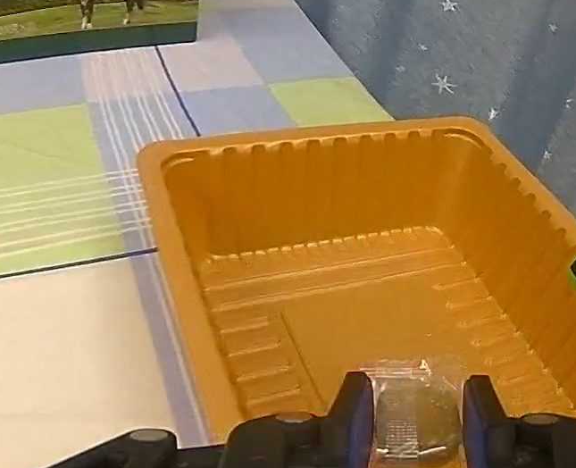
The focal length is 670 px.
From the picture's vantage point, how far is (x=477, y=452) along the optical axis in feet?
0.339

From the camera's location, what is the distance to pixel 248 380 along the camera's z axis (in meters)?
0.317

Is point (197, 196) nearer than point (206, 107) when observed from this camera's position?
Yes

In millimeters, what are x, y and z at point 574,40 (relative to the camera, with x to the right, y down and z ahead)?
(404, -282, 869)

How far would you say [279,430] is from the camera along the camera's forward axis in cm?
9.9

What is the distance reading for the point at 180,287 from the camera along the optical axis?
274 millimetres

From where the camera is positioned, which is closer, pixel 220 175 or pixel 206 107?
pixel 220 175

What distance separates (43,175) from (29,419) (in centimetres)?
18.5

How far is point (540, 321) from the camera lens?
1.119ft

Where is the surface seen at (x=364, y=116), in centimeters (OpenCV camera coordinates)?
(6.0, -9.3, 52.3)

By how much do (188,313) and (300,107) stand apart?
293mm

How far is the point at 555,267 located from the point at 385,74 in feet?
1.876

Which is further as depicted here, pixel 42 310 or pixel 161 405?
pixel 42 310

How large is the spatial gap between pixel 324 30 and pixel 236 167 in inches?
19.34

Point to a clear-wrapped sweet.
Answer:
(417,417)

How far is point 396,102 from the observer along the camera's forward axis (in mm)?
886

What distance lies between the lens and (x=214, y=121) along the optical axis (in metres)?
0.489

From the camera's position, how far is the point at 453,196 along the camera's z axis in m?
0.409
